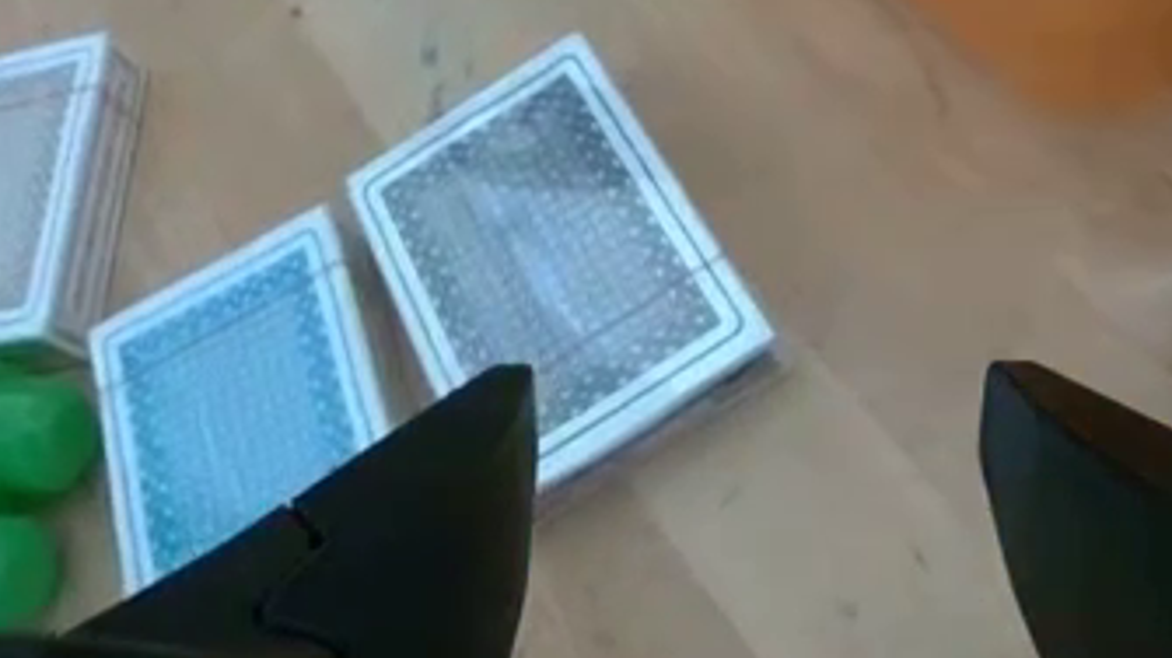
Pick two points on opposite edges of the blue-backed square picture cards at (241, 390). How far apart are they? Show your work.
Real size ≈ 6.4 cm
Edge pixels: (110, 460), (358, 329)
Apparent size = √((358 − 110)² + (460 − 329)²) = 280 px
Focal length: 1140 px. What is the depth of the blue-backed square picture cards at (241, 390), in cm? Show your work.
Distance = focal length × real size / apparent size = 1140 × 6.4 / 280 = 26.1 cm
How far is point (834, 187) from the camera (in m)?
0.247
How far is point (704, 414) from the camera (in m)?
0.231
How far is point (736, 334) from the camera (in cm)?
21.9
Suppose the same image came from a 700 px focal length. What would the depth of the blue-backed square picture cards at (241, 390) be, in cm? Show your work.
Distance = focal length × real size / apparent size = 700 × 6.4 / 280 = 16.0 cm
